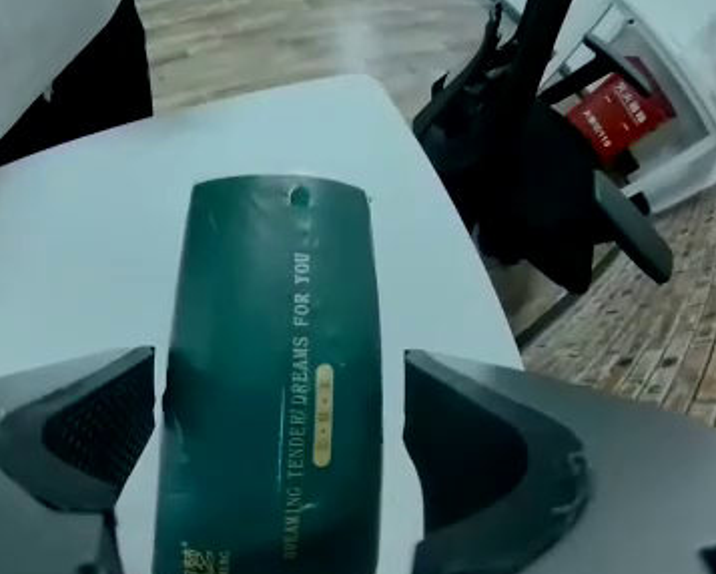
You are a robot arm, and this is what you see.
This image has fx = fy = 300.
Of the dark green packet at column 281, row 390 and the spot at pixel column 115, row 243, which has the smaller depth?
The dark green packet at column 281, row 390
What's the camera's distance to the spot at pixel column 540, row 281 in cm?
Around 124.8 centimeters
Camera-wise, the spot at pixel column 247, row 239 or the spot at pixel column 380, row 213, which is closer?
The spot at pixel column 247, row 239
